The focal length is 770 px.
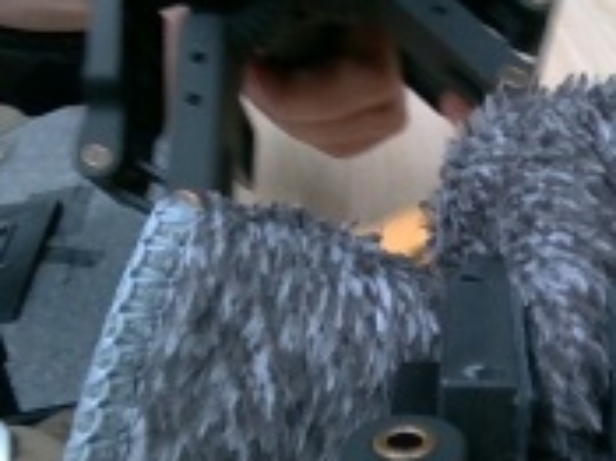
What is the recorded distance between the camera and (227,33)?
0.19 meters

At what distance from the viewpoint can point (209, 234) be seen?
116 millimetres

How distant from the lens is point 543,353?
0.08 meters

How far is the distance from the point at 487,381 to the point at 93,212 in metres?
1.52

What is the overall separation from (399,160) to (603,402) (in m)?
0.26

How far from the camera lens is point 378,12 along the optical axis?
188 millimetres

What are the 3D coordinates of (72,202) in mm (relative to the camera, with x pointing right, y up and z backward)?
(-433, 51, -1582)

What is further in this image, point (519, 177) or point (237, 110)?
point (237, 110)

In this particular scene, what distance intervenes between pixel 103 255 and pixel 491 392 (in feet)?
4.64

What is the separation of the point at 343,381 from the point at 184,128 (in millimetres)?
100

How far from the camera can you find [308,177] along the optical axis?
341 millimetres

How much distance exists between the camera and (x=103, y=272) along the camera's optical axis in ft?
4.58

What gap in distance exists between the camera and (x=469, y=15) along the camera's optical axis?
0.578 ft

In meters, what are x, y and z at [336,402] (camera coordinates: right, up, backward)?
(0.004, -0.020, -0.091)

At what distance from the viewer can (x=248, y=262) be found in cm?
11.0

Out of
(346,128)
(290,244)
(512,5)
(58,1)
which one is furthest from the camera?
(58,1)

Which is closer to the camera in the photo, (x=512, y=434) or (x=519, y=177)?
(x=512, y=434)
